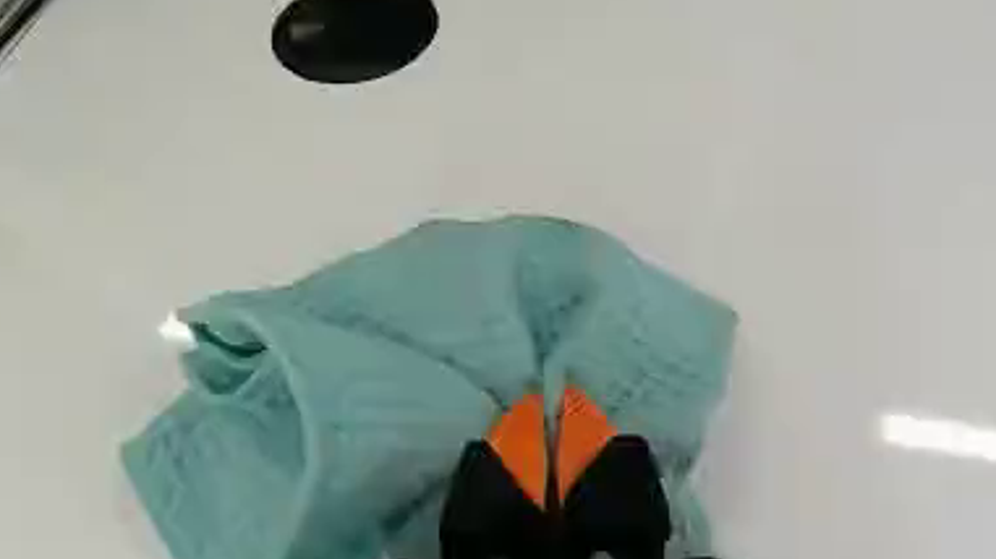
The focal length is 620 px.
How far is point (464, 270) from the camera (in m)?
0.214
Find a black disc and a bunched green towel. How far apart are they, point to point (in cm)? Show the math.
Black disc: at (351, 30), depth ≈ 32.8 cm
Bunched green towel: at (445, 346), depth ≈ 19.9 cm
Gap across the image ≈ 17.6 cm
Depth gap = 32.8 − 19.9 = 12.9 cm
Distance = √(gap across the image² + depth gap²) = √(17.6² + 12.9²) = 21.8 cm
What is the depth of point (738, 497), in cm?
20.6
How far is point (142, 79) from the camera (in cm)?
31.3
